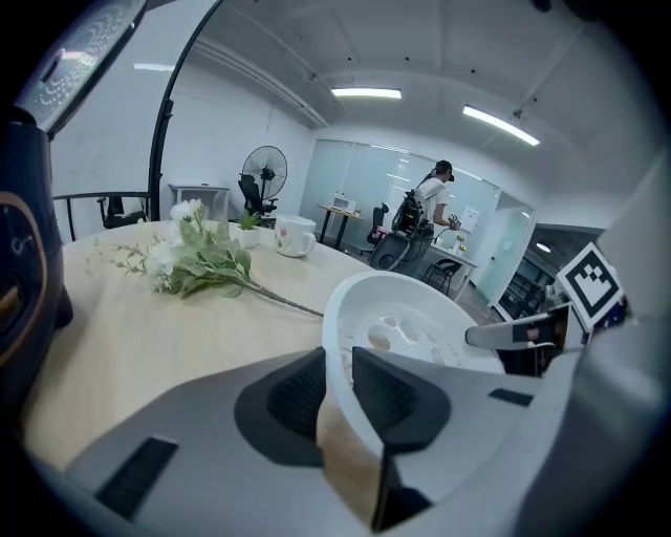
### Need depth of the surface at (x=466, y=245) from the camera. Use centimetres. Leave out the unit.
269.9

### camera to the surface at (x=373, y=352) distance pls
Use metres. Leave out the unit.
0.092

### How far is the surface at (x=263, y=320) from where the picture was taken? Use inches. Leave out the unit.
7.1

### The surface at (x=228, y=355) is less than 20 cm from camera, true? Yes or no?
yes

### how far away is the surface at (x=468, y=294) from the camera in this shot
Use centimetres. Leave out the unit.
294.8

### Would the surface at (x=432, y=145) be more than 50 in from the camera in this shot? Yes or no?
yes

